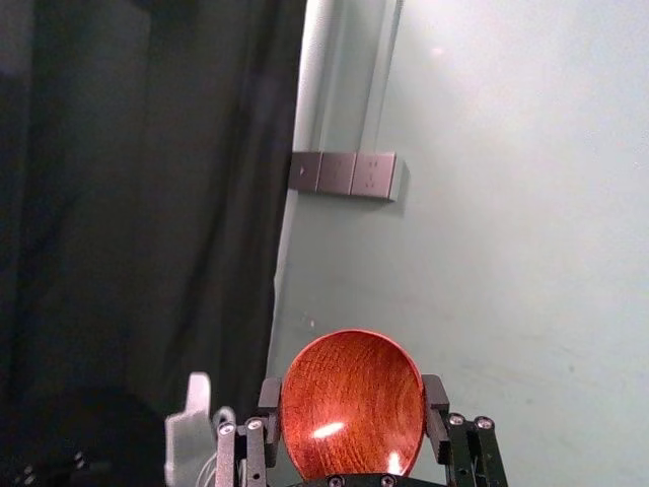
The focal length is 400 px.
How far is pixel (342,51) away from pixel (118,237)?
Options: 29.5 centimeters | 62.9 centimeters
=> 62.9 centimeters
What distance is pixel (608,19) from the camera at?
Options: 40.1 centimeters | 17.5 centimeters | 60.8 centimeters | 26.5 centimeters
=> 60.8 centimeters
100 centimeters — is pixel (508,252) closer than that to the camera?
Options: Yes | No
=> Yes
